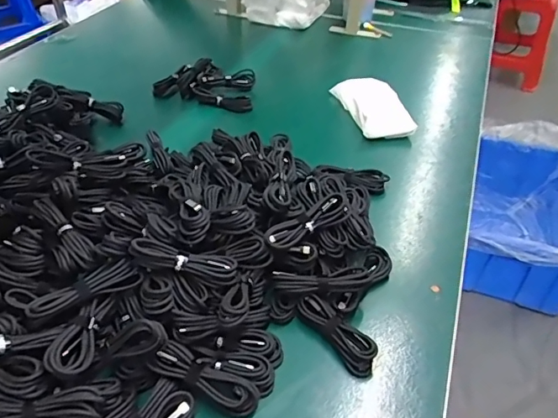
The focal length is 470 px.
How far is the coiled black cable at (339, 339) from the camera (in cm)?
51.1
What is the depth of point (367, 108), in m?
0.838
